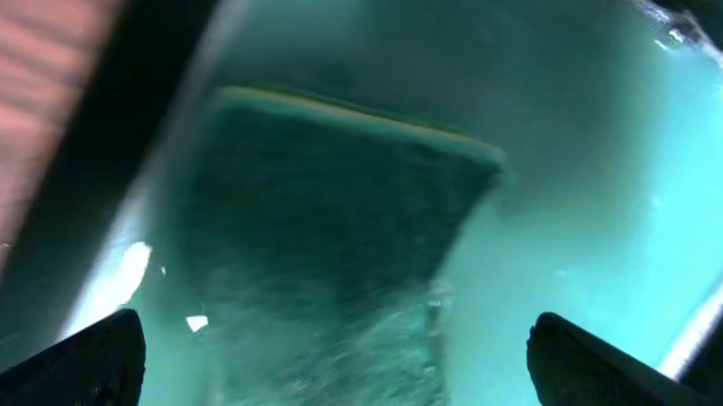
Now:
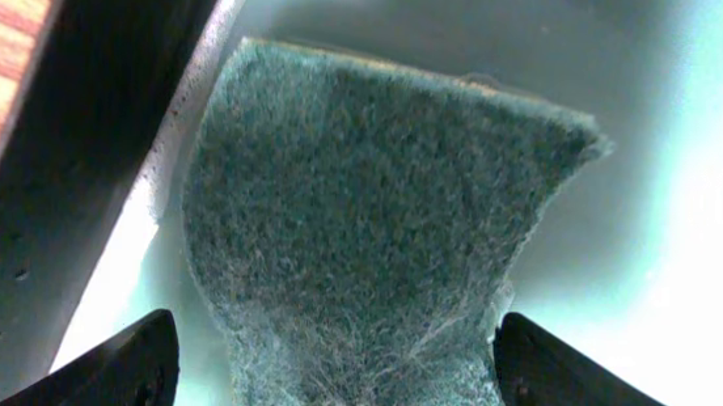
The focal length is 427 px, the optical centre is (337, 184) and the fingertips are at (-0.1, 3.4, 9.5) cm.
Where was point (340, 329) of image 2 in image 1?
[302, 323]
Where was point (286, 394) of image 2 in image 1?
[259, 381]
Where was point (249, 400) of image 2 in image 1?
[227, 386]
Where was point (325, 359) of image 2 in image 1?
[291, 348]
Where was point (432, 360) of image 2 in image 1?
[378, 349]
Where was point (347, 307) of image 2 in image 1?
[309, 305]
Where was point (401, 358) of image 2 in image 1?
[352, 347]
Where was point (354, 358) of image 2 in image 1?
[314, 347]
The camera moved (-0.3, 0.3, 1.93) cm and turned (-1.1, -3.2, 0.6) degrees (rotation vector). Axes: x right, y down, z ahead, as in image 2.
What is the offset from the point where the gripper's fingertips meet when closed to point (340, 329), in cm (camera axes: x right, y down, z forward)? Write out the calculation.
Match in image 1: (302, 323)
Lens distortion: small
Corrected for the turn = (302, 323) rotated by (1.1, 3.2, -0.6) degrees = (327, 314)
Parallax in y = 314 − 329 = -15 px
Pixels from centre = 314 − 184 = 130 px
Depth = (focal length × move down − pixels from centre × move ahead) ÷ parallax = (427 × 0.3 − 130 × 1.93) ÷ (-15) = (128.1 − 250.9) ÷ (-15) = -122.8 ÷ (-15) = 8.2 cm
Right of the camera = (x − centre x) × depth ÷ focal length = (340 − 337) × 8.2 ÷ 427 = 0.1 cm
Down from the camera = (y − centre y) × depth ÷ focal length = (329 − 184) × 8.2 ÷ 427 = 2.8 cm
Offset = (right, down, depth) − fingertips = (0.1, 2.8, 8.2) − (-0.1, 3.4, 9.5) = (0.2, -0.6, -1.3) cm
Between the fingers? maybe
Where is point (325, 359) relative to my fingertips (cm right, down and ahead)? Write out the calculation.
Match in image 1: (291, 348)
Lens distortion: small
Corrected for the turn = (291, 348) rotated by (1.1, 3.2, -0.6) degrees = (317, 338)
Parallax in y = 338 − 359 = -21 px
Pixels from centre = 338 − 184 = 154 px
Depth = (focal length × move down − pixels from centre × move ahead) ÷ parallax = (427 × 0.3 − 154 × 1.93) ÷ (-21) = (128.1 − 297.22) ÷ (-21) = -169.12 ÷ (-21) = 8.1 cm
Right of the camera = (x − centre x) × depth ÷ focal length = (325 − 337) × 8.1 ÷ 427 = -0.2 cm
Down from the camera = (y − centre y) × depth ÷ focal length = (359 − 184) × 8.1 ÷ 427 = 3.3 cm
Offset = (right, down, depth) − fingertips = (-0.2, 3.3, 8.1) − (-0.1, 3.4, 9.5) = (-0.1, -0.1, -1.4) cm
Between the fingers? yes
